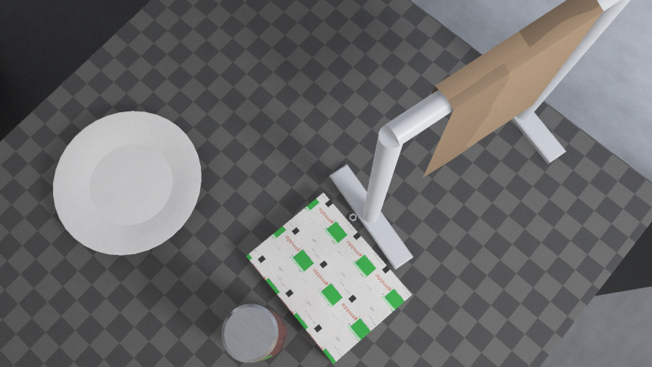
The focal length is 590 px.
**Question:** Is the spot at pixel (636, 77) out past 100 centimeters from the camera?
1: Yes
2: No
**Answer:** 2: No

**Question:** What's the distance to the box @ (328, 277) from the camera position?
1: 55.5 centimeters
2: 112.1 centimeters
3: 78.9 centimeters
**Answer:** 3: 78.9 centimeters

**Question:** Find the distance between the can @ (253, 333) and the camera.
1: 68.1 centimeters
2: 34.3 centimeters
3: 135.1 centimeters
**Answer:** 1: 68.1 centimeters

